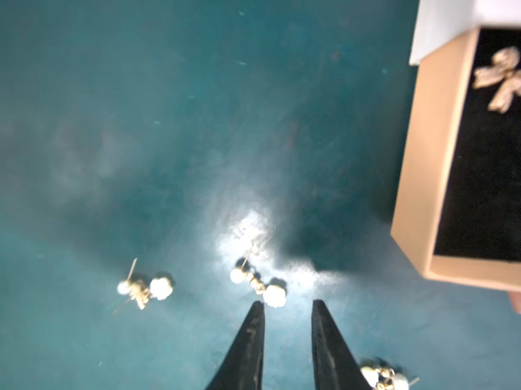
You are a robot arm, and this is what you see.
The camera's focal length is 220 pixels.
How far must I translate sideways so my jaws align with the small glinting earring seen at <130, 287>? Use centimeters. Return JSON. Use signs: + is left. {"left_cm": 9.4}
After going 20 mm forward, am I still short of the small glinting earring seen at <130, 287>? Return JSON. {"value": true}
